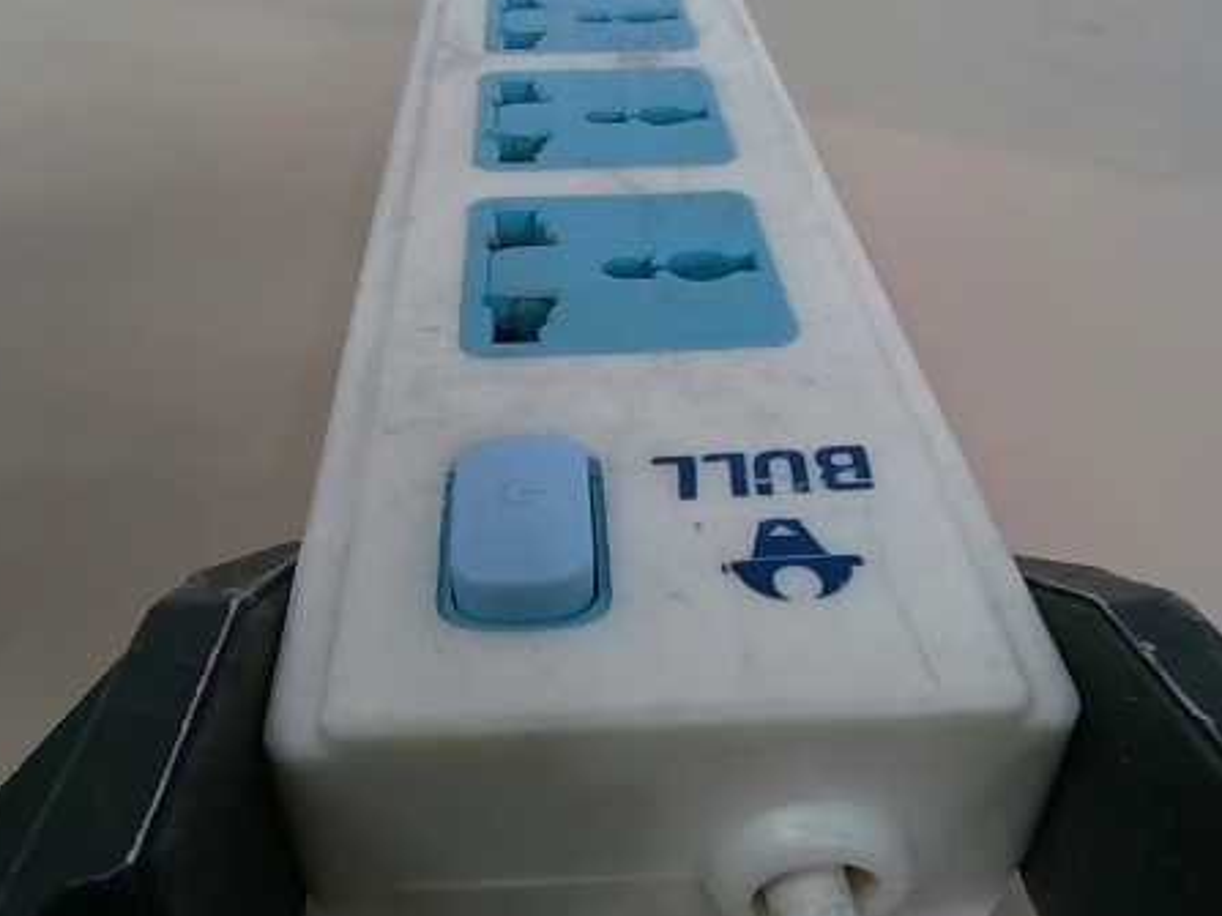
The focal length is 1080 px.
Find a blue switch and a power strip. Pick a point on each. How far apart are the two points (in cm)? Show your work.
Blue switch: pixel (523, 559), depth ~ 7.4 cm
Power strip: pixel (668, 630), depth ~ 7.4 cm
Gap across the image ~ 1.1 cm
Depth gap = 7.4 - 7.4 = 0.0 cm
Distance = sqrt(gap across the image**2 + depth gap**2) = sqrt(1.1**2 + 0.0**2) = 1.1 cm
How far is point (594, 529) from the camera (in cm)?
8.0
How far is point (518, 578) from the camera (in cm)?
7.3
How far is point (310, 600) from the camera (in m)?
0.076
